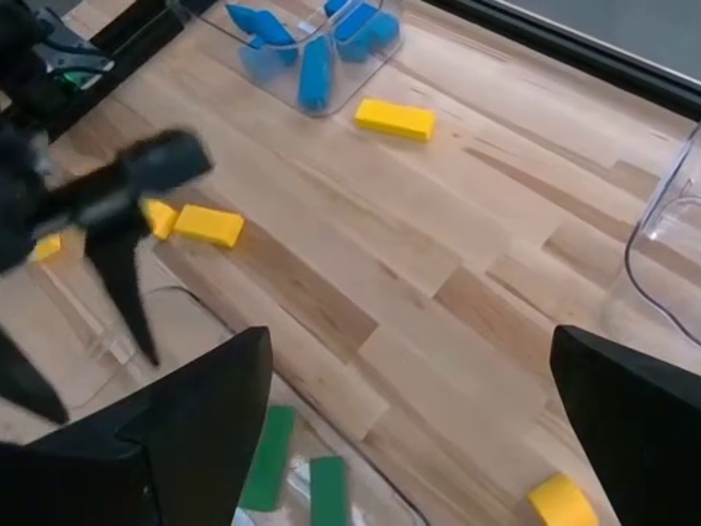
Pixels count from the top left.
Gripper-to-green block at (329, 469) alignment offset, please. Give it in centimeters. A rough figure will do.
To line the gripper up with the green block at (329, 469), it should move 4 cm left and 21 cm down.
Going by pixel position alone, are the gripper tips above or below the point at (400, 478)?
The gripper tips appear above the point at (400, 478) in the photo.
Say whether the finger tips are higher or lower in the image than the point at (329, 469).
In the image, the finger tips appear higher than the point at (329, 469).
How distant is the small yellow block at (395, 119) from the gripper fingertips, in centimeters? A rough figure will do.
The small yellow block at (395, 119) lies roughly 39 cm from the fingertips.
